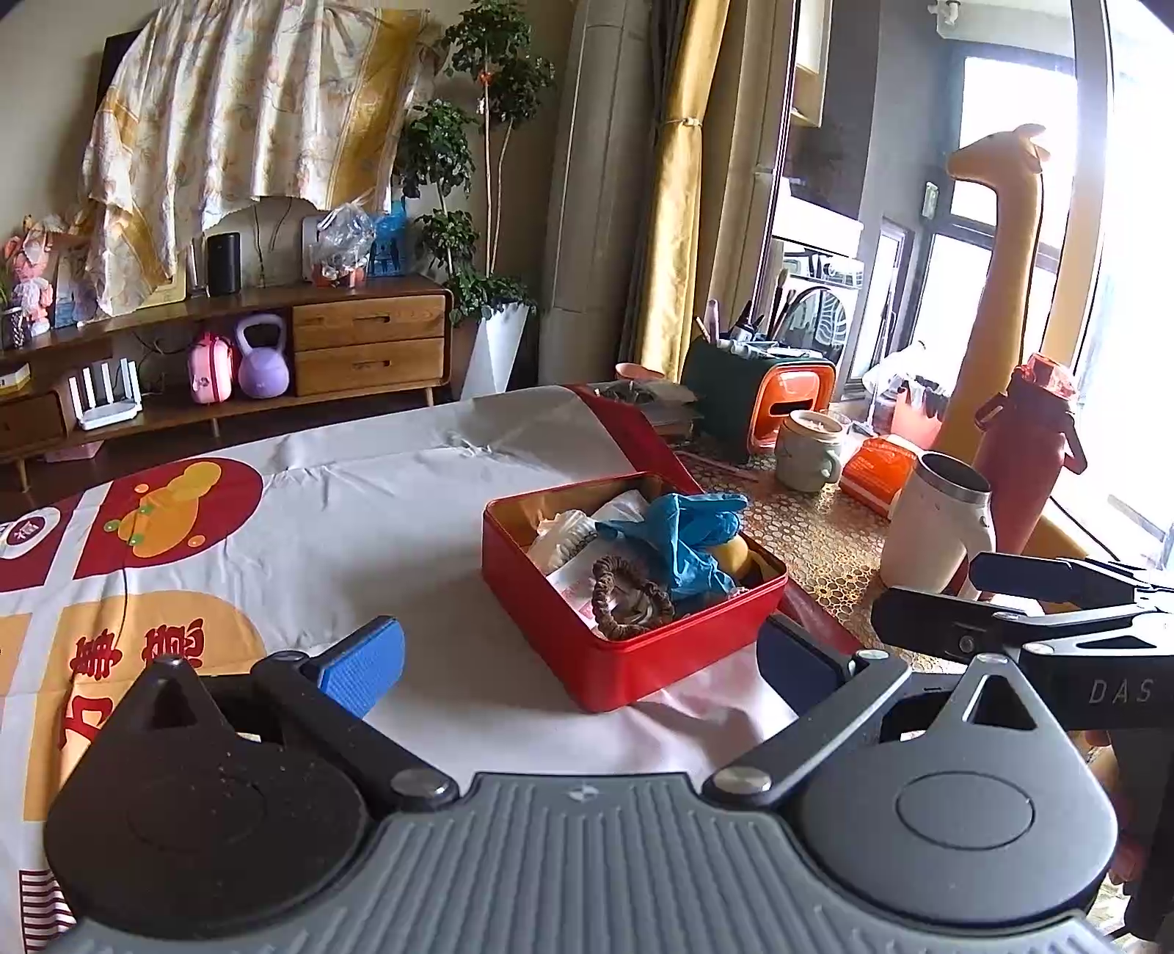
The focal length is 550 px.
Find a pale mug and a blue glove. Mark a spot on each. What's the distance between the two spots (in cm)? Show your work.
Pale mug: pixel (943, 521), depth ≈ 42.1 cm
Blue glove: pixel (679, 528), depth ≈ 42.4 cm
Gap in the image plane ≈ 25.4 cm
Depth gap = 42.4 − 42.1 = 0.3 cm
Distance = √(gap in the image plane² + depth gap²) = √(25.4² + 0.3²) = 25.4 cm
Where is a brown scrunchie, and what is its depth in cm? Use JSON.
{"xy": [609, 568], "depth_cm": 38.8}
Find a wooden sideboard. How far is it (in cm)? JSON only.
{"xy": [381, 336], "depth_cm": 161.8}
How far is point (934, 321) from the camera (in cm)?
252.1
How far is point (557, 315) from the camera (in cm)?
192.3
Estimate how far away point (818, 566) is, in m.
0.522
